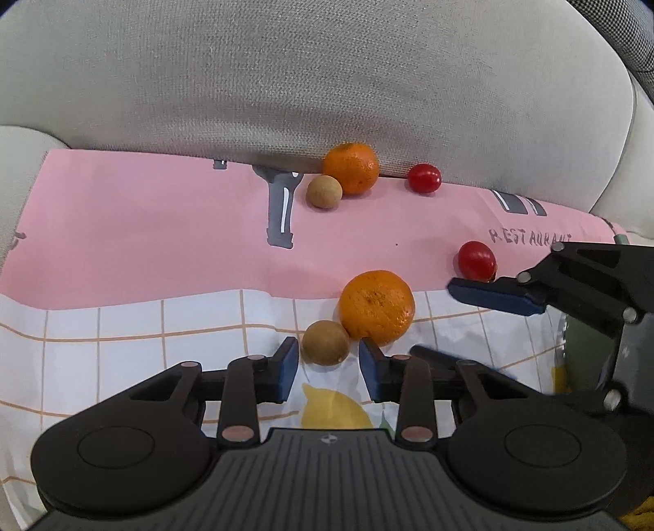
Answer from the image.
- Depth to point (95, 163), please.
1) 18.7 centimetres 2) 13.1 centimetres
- 1) 18.7 centimetres
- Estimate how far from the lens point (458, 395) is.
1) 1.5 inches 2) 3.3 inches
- 2) 3.3 inches
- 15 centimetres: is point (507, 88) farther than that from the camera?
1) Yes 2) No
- 1) Yes
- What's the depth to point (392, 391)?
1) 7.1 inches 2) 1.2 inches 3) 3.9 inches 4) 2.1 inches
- 3) 3.9 inches
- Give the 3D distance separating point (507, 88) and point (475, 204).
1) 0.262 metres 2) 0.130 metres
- 2) 0.130 metres
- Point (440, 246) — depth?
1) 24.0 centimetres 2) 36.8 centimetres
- 1) 24.0 centimetres
